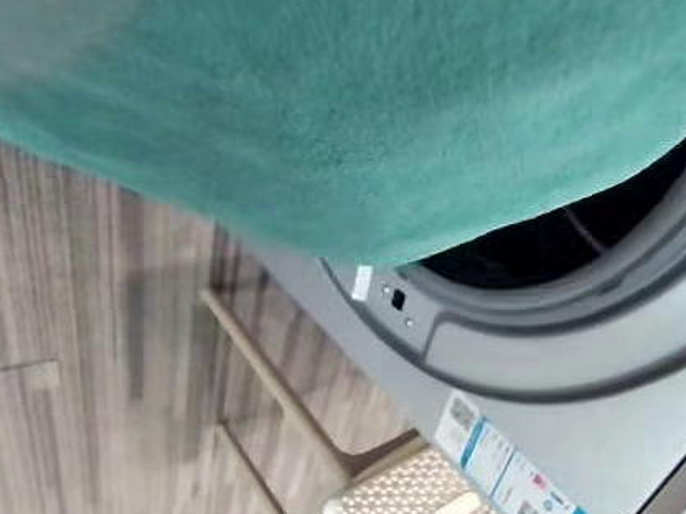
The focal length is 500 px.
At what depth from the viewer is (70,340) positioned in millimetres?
842

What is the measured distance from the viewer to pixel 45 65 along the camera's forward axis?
0.07 m

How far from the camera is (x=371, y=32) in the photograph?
2.59 inches

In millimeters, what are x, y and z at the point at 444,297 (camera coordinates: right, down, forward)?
(82, 32, 392)

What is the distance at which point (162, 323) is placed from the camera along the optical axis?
890mm

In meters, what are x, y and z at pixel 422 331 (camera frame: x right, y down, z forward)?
(0.066, 0.061, 0.398)

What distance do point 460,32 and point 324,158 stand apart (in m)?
0.03

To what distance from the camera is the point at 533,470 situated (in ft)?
1.03

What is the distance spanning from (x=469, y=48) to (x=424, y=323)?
0.34 m

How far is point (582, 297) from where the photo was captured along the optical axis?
30.4 centimetres

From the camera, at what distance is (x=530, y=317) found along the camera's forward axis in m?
0.33

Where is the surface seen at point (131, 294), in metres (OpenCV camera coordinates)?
(-0.340, 0.062, 0.848)

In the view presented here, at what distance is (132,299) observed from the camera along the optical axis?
2.802 ft

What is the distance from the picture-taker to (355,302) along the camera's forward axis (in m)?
0.47

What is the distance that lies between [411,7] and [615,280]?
27.5 cm
